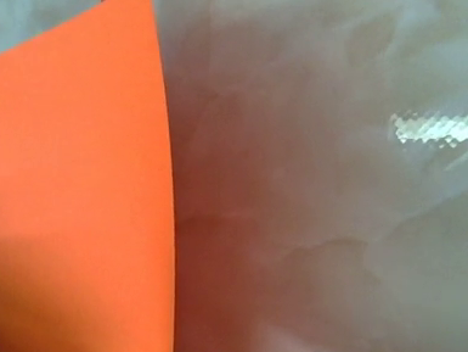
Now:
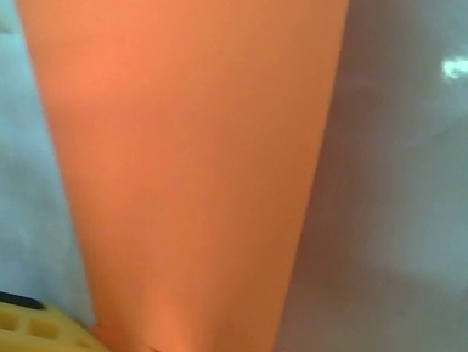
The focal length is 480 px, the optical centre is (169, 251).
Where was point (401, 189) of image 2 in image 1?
[269, 286]
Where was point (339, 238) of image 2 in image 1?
[235, 314]
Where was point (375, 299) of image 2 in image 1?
out of view
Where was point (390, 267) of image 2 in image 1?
[265, 338]
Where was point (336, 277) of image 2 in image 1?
[234, 341]
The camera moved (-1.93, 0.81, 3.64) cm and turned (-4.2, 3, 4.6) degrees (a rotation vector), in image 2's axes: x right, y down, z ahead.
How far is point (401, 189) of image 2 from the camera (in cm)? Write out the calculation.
Match in image 1: (269, 286)
Lens distortion: small
With the camera's turn undone = (269, 286) rotated by (4.2, -3, -4.6) degrees = (244, 244)
Disparity in x = 244 - 401 = -157 px
Pixels from centre = 244 - 169 = 75 px
Depth = (focal length × move right - pixels from centre × move ahead) / disparity = (480 × (-1.93) - 75 × 3.64) / (-157) = (-926.4 - 273) / (-157) = -1199.4 / (-157) = 7.6 cm
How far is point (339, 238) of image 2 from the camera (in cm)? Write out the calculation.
Match in image 1: (235, 314)
Lens distortion: small
With the camera's turn undone = (235, 314) rotated by (4.2, -3, -4.6) degrees = (213, 274)
Disparity in x = 213 - 339 = -126 px
Pixels from centre = 213 - 169 = 44 px
Depth = (focal length × move right - pixels from centre × move ahead) / disparity = (480 × (-1.93) - 44 × 3.64) / (-126) = (-926.4 - 160.16) / (-126) = -1086.56 / (-126) = 8.6 cm
